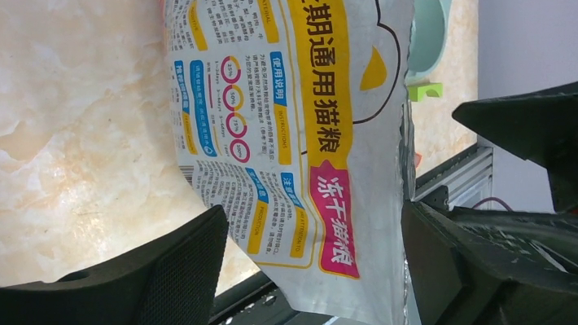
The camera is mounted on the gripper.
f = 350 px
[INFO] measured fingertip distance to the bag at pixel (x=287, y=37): 12 cm
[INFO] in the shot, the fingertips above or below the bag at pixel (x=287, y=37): below
